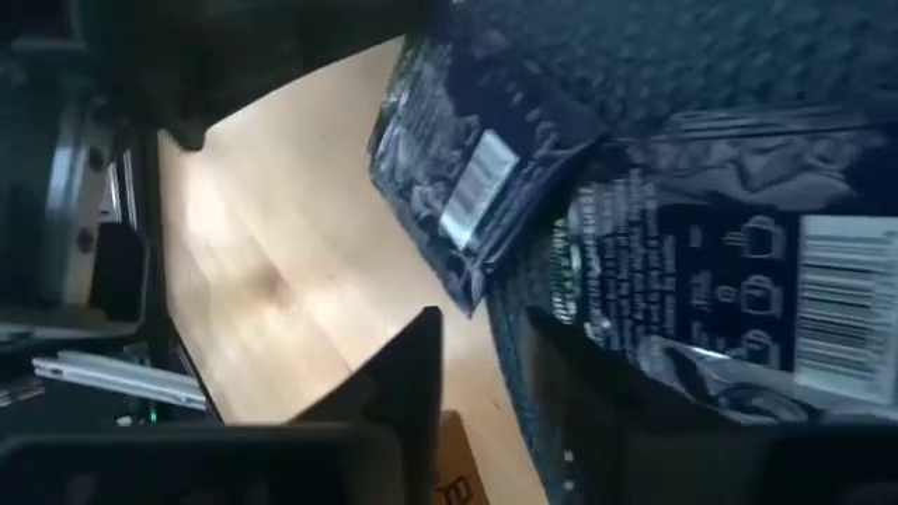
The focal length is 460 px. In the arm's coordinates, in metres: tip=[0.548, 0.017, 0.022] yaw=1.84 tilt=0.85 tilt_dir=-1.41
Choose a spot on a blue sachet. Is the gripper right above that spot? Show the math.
Blue sachet: at (716, 309)
Where the gripper would land: (543, 308)
Error right in the picture ≈ 0.041 m
Error up in the picture ≈ 0.013 m
Picture right, in the arm's axes = (cos(yaw), sin(yaw)) = (cos(1.84), sin(1.84)) = (-0.266, 0.964)
Picture up, in the arm's axes = (-sin(yaw), cos(yaw)) = (-0.964, -0.266)
Move = error right × picture right + error up × picture up = 0.041 × (-0.266, 0.964) + 0.013 × (-0.964, -0.266) = (-0.023, 0.036) m
Target = tip + move = (0.548, 0.017) + (-0.023, 0.036) = (0.525, 0.053) m
Distance to move = √((-0.023)² + 0.036²) = 0.043 m
Lined up (within 0.02 m)? 0.043 ≥ 0.02, so no
